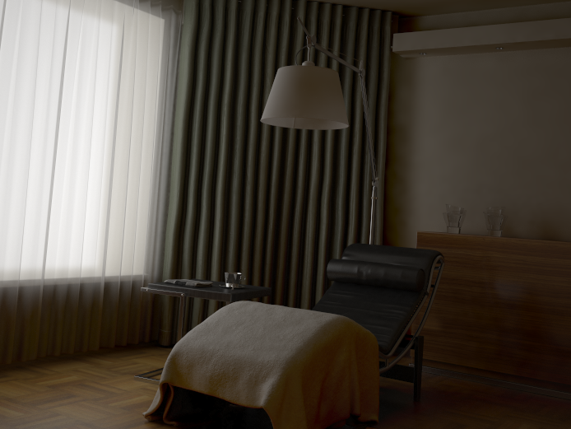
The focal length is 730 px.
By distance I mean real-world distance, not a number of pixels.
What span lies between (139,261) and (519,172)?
2601mm

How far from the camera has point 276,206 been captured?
5.09 metres

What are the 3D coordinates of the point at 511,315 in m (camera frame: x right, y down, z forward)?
(1.36, 0.60, 4.50)

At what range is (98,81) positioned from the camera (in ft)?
14.4

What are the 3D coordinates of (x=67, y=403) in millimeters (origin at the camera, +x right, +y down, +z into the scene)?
(-1019, 875, 3420)

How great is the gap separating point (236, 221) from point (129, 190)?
0.76 m

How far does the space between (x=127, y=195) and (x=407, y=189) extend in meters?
2.04

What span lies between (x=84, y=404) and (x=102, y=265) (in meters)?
1.22

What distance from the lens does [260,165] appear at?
504 cm

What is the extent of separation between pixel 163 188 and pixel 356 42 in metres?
1.75

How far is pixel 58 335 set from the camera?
4.22 metres

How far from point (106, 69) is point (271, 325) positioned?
6.91 ft

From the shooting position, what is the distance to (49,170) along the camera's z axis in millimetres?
4089

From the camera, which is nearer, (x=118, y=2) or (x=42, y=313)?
(x=42, y=313)

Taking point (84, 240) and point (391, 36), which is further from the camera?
point (391, 36)

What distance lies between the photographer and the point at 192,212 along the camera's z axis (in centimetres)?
491

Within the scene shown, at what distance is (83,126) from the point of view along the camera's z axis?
14.1ft

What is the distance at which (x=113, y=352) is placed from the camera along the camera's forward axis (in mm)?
4657

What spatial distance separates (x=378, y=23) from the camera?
5.21m

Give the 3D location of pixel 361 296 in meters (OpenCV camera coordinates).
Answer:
(0.43, 0.46, 4.19)

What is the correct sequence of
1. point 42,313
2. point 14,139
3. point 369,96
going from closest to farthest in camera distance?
point 14,139 < point 42,313 < point 369,96

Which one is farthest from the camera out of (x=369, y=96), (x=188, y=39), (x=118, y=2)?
(x=369, y=96)
